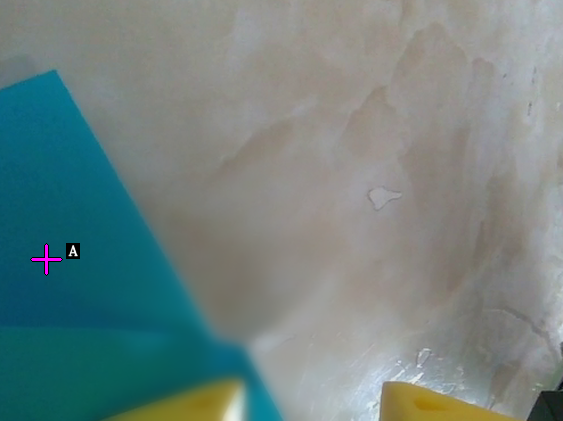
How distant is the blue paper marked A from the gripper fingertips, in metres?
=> 0.058 m.
